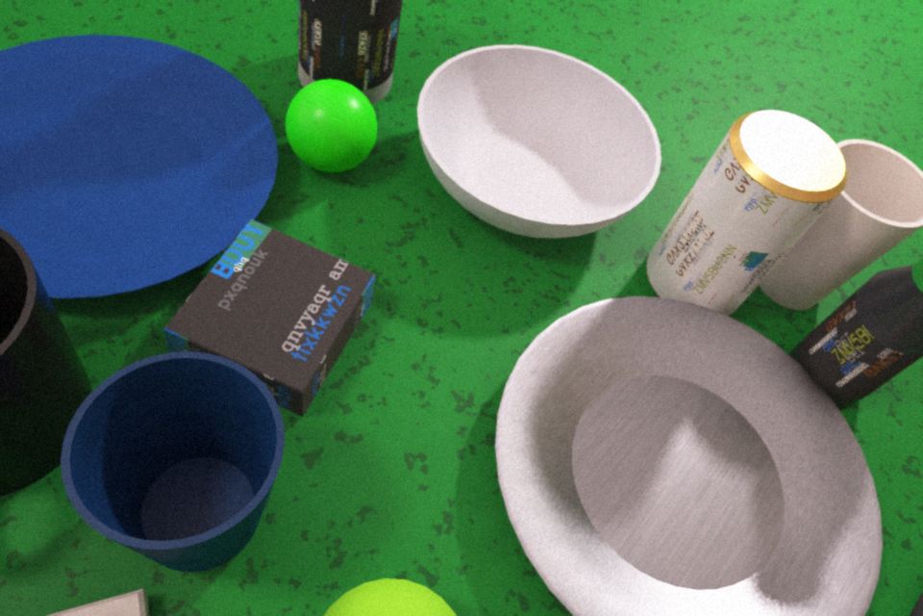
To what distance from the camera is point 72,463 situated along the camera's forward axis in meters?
0.276

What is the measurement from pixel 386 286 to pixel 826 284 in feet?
0.900

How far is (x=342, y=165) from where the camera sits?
0.459 m

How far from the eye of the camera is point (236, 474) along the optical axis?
36.1 cm

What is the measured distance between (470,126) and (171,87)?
19.9 centimetres

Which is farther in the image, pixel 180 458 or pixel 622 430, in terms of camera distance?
pixel 622 430

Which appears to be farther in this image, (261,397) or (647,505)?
(647,505)

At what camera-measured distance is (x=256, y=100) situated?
476 mm

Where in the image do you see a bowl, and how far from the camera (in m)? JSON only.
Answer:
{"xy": [536, 141], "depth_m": 0.529}

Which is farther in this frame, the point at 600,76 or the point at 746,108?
the point at 746,108

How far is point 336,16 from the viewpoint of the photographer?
18.07 inches

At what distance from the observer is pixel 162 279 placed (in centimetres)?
39.1

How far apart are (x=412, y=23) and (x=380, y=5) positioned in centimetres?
13.2

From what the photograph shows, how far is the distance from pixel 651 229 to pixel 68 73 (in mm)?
395

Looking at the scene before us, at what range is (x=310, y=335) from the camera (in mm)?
382

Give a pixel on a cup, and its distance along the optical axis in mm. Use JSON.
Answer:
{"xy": [851, 226], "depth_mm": 418}

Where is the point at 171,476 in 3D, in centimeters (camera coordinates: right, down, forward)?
(-13.9, 8.1, 35.5)

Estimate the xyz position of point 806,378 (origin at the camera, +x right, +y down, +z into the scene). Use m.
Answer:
(0.204, 0.042, 0.438)

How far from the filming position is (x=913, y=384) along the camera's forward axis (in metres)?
0.476
